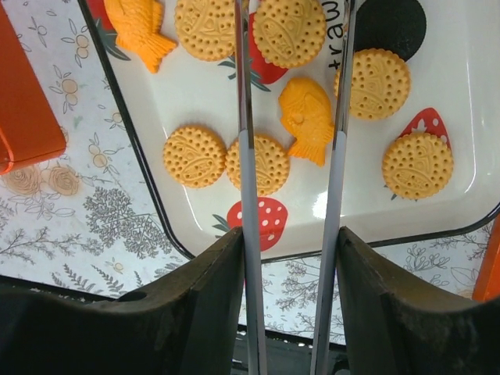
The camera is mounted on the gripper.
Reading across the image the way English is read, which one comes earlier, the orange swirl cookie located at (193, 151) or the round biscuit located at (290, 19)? The orange swirl cookie.
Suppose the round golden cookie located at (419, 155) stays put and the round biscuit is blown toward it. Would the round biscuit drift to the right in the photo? Yes.
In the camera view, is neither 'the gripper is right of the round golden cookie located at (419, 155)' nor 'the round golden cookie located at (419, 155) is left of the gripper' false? No.
